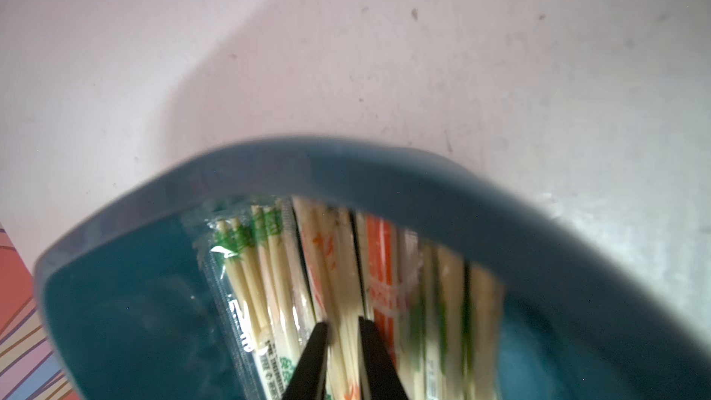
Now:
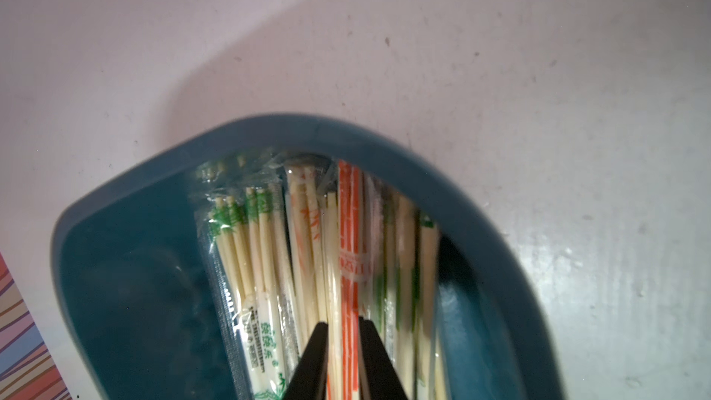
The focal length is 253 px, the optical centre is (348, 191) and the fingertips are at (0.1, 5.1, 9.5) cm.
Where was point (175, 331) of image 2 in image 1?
[194, 361]
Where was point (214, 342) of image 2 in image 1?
[232, 374]
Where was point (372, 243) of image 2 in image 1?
[407, 271]
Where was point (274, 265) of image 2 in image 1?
[289, 294]
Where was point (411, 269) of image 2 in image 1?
[460, 304]
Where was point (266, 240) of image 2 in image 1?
[278, 266]
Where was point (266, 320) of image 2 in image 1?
[285, 355]
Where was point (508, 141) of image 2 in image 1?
[587, 132]
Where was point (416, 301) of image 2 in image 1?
[467, 341]
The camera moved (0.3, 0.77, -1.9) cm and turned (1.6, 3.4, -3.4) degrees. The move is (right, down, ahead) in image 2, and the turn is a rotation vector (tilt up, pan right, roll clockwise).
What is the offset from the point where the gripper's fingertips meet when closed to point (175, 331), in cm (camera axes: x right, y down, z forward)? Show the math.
Match in image 1: (194, 361)
Lens distortion: small
With the camera's turn undone = (194, 361) rotated by (-1.6, -3.4, 3.4) degrees = (158, 368)
Disparity in y = 368 - 331 = 37 px
Pixels from centre = 368 - 191 = 177 px
Depth = (focal length · move down - pixels from centre · move ahead) / disparity = (253 · 0.77 - 177 · (-1.9)) / 37 = (194.81 - (-336.3)) / 37 = 531.11 / 37 = 14.4 cm
Right of the camera ≈ -9.9 cm
Down from the camera ≈ 7.5 cm
Offset = (right, down, depth) - fingertips = (-9.9, 7.5, 14.4) - (0.1, 5.1, 9.5) = (-10.0, 2.4, 4.9) cm
Between the fingers? no
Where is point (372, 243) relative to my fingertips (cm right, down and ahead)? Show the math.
Match in image 1: (407, 271)
Lens distortion: small
With the camera's turn undone = (407, 271) rotated by (-1.6, -3.4, 3.4) degrees = (387, 281)
Disparity in y = 281 - 243 = 38 px
Pixels from centre = 281 - 191 = 90 px
Depth = (focal length · move down - pixels from centre · move ahead) / disparity = (253 · 0.77 - 90 · (-1.9)) / 38 = (194.81 - (-171)) / 38 = 365.81 / 38 = 9.6 cm
Right of the camera = (x - centre x) · depth / focal length = (372 - 348) · 9.6 / 253 = 0.9 cm
Down from the camera = (y - centre y) · depth / focal length = (243 - 191) · 9.6 / 253 = 2.0 cm
Offset = (right, down, depth) - fingertips = (0.9, 2.0, 9.6) - (0.1, 5.1, 9.5) = (0.8, -3.1, 0.1) cm
Between the fingers? no
